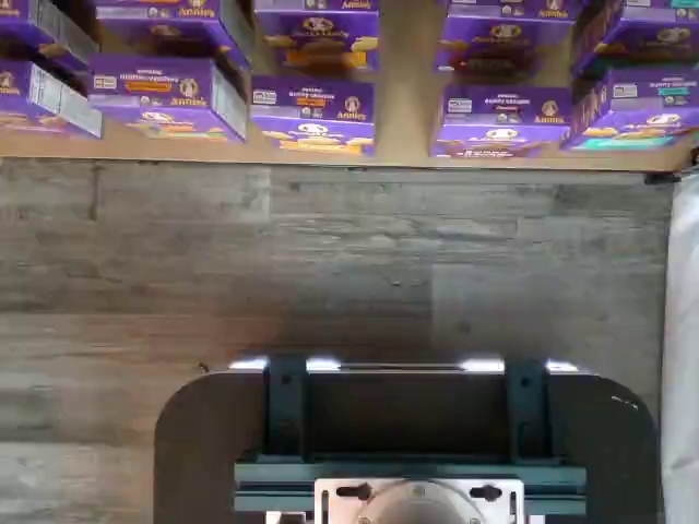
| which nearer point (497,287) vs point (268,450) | point (268,450) |
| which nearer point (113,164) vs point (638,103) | point (638,103) |
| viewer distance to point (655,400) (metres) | 0.991 |
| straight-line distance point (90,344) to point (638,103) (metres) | 0.841 |
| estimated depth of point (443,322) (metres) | 1.004 |
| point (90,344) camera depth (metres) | 1.033 |
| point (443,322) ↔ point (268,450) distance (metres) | 0.436 |
